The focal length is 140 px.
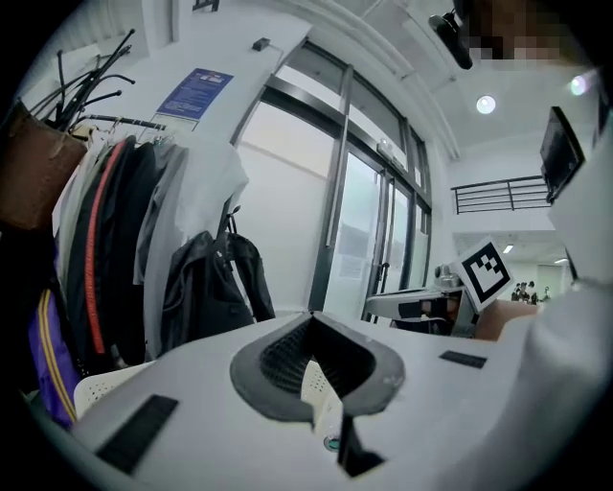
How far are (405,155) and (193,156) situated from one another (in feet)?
10.278

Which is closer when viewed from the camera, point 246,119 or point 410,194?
point 246,119

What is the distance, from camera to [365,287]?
5.116 feet

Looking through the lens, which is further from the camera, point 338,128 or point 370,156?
point 370,156

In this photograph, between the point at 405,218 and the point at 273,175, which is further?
the point at 405,218

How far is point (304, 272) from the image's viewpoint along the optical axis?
1186mm

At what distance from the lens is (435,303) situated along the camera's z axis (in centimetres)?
12.5

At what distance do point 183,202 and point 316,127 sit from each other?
1447 millimetres

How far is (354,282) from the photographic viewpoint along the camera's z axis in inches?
57.82

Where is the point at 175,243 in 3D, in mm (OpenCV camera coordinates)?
(-450, 1, 389)

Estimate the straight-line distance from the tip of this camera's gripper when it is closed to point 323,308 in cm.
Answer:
126.8

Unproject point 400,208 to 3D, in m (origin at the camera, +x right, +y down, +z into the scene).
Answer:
(1.376, -0.511, 1.914)

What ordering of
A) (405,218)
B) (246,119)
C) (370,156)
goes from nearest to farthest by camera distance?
1. (246,119)
2. (370,156)
3. (405,218)

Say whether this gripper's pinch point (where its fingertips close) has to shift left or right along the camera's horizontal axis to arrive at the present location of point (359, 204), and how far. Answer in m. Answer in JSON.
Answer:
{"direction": "right", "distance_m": 0.543}

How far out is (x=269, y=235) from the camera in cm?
105.2

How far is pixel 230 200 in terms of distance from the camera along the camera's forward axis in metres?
0.538

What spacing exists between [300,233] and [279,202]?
11.64 inches

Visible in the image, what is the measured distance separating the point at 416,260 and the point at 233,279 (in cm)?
278.6

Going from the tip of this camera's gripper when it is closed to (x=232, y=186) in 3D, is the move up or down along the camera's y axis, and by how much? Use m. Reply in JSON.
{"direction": "up", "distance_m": 0.276}

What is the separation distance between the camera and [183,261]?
38.0 cm

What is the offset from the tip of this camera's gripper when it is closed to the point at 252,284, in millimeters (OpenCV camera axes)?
(-221, 104, 407)

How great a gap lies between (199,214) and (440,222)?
3.647 metres

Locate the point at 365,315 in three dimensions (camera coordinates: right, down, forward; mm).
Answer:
(665, 857, 1522)

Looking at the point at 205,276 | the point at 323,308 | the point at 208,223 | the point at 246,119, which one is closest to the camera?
the point at 205,276

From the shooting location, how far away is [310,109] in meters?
1.128

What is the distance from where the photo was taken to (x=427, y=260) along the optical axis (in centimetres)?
245.1

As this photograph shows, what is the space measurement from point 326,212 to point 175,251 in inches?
43.62
